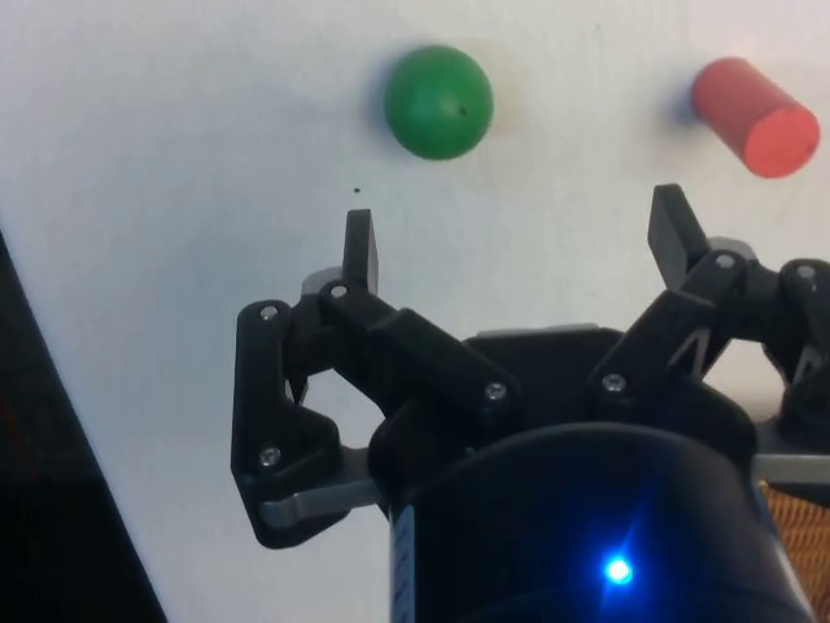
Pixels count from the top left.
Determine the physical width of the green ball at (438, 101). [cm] 4.4 cm
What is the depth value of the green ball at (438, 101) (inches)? 11.8 in
